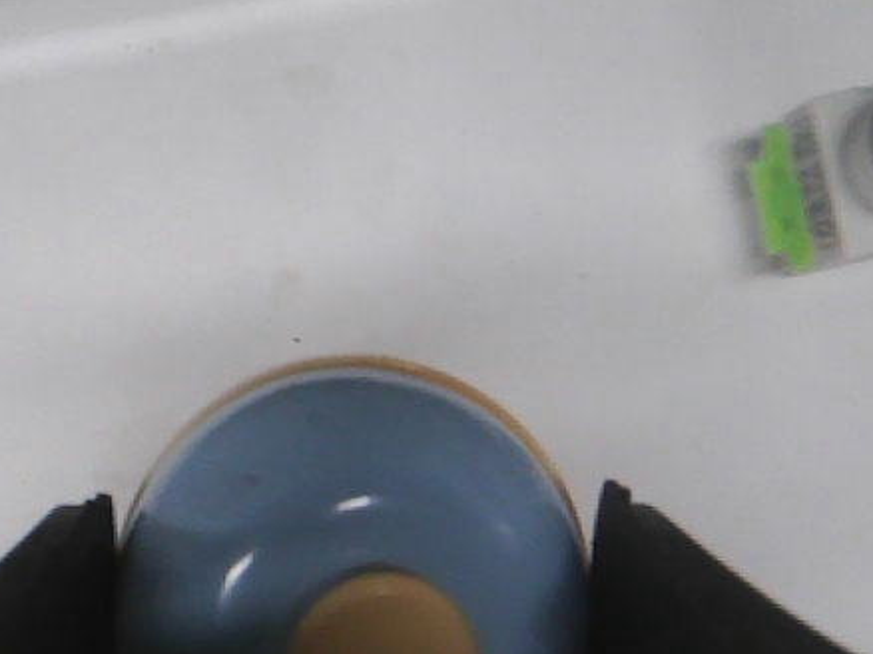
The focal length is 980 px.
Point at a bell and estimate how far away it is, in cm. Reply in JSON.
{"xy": [351, 609], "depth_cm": 9.6}
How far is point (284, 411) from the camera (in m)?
0.108
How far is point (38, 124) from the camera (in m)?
0.226
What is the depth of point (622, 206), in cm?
24.2
